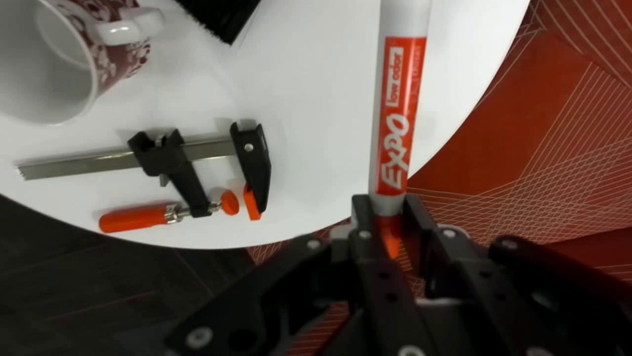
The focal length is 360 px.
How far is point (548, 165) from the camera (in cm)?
70.1
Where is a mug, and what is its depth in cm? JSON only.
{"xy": [95, 58], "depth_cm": 21.8}
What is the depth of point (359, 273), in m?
0.10
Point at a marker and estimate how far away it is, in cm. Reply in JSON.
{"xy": [389, 141], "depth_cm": 14.5}
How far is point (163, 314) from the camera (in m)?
1.76
